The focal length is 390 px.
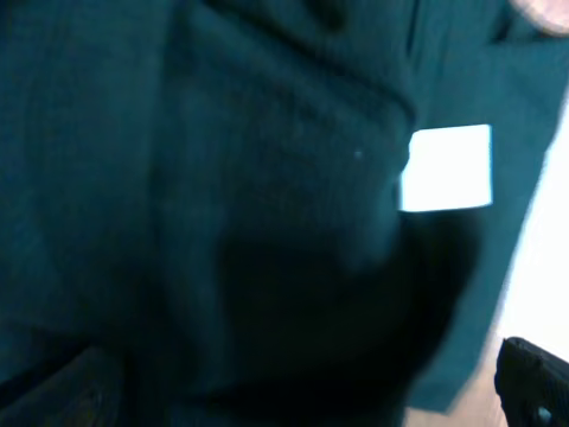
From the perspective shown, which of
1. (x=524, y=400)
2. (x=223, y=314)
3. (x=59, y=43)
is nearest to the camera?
(x=524, y=400)

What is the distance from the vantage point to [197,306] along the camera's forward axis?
14.3cm

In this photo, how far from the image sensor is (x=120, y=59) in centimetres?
12.5

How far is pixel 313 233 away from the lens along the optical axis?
137 millimetres

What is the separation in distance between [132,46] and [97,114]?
0.024 metres

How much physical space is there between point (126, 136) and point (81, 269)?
49mm

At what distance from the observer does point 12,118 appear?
5.04 inches

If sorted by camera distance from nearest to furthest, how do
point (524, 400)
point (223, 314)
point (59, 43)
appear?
point (524, 400)
point (59, 43)
point (223, 314)

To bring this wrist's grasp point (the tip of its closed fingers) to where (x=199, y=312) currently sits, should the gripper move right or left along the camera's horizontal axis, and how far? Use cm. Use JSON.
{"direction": "left", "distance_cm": 3.8}

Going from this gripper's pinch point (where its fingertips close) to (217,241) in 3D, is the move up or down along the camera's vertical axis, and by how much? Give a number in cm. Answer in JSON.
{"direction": "up", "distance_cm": 2.4}

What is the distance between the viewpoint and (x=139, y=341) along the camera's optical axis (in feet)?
0.481

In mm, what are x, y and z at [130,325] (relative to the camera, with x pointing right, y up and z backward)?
(-55, -41, -145)

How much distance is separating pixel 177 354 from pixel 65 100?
3.74 inches

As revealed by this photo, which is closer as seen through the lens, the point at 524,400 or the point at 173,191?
the point at 524,400

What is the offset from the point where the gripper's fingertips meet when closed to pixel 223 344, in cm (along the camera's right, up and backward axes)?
(-3.0, -1.6, -5.3)

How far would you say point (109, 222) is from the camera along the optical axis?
0.134 metres

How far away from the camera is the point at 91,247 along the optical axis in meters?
0.136

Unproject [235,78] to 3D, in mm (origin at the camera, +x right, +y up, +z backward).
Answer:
(-16, 44, -128)

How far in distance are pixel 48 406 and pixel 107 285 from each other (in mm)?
72

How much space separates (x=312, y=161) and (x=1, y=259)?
0.109 m

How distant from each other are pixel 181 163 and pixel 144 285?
0.046m

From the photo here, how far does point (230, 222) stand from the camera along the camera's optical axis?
137mm

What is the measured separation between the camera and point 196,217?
13.5cm

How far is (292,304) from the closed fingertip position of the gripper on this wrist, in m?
0.052

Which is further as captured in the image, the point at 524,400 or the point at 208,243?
the point at 208,243

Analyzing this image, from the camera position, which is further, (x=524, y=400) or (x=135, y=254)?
(x=135, y=254)

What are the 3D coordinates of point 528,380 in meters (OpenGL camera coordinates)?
(0.052, -0.036, -0.078)
